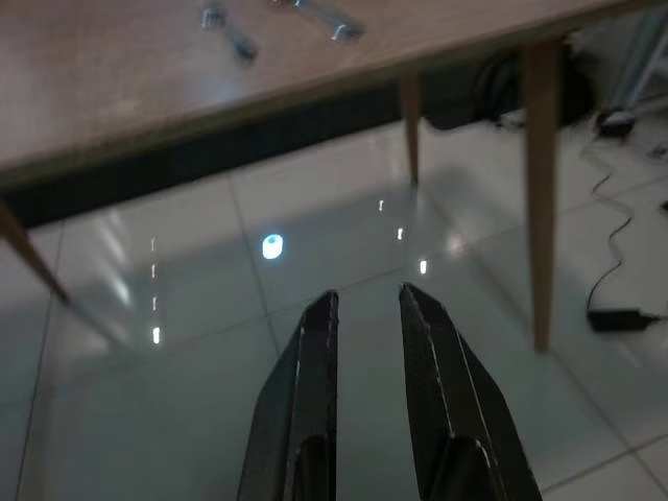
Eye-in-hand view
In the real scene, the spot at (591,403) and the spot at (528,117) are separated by 22.6 inches, point to point.
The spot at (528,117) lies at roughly 23.5 inches from the camera.
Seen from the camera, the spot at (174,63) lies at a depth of 16.4 inches.
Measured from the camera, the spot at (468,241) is 42.1 inches away.
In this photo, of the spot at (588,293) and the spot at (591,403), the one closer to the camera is the spot at (591,403).
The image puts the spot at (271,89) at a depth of 14.8 inches.
